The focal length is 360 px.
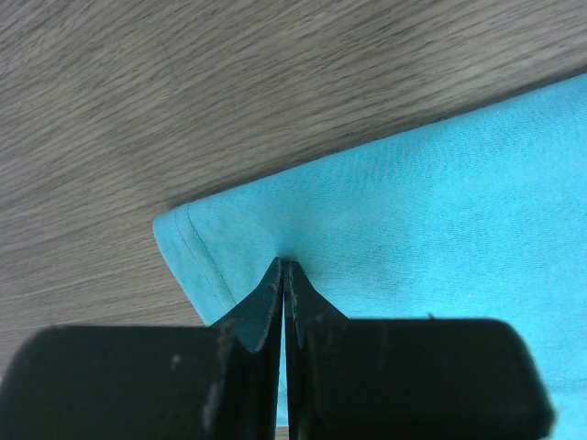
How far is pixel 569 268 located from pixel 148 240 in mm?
170

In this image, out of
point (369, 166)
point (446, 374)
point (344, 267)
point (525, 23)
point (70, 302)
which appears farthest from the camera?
point (70, 302)

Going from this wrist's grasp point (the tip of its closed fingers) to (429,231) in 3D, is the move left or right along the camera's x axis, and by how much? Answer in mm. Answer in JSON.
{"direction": "right", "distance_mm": 52}

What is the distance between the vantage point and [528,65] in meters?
0.100

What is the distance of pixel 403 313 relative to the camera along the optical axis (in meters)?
0.149

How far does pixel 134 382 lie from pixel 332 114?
0.349 ft

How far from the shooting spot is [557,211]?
115 millimetres

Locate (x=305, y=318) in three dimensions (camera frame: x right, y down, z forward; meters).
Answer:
(0.003, 0.023, 0.085)

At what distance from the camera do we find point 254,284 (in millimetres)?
160

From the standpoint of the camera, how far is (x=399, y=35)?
0.105 metres

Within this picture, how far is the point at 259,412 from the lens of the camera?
0.197 feet

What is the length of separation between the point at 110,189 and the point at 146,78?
0.183 ft

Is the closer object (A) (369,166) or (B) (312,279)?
(A) (369,166)

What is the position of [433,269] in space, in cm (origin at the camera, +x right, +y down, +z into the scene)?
(5.3, 1.8, 13.7)

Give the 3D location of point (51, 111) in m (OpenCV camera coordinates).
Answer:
(-0.103, -0.047, 0.151)

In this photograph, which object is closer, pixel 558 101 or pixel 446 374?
pixel 446 374

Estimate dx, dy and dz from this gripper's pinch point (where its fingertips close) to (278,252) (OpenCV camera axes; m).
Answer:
(-0.003, -0.006, 0.001)

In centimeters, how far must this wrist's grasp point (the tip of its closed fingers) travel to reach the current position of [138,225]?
7.3

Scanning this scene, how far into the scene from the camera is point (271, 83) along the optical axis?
0.122m

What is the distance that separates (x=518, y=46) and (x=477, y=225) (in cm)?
5.7

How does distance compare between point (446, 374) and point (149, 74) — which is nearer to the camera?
point (446, 374)

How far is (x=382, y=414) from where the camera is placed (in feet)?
0.097

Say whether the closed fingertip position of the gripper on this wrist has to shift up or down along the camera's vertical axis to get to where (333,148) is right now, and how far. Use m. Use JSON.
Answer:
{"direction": "up", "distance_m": 0.044}

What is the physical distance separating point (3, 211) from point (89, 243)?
5.3cm

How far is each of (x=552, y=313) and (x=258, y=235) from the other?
115 mm

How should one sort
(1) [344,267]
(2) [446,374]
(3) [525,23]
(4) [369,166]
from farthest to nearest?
(1) [344,267] > (4) [369,166] > (3) [525,23] > (2) [446,374]

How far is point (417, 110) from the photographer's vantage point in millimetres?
113
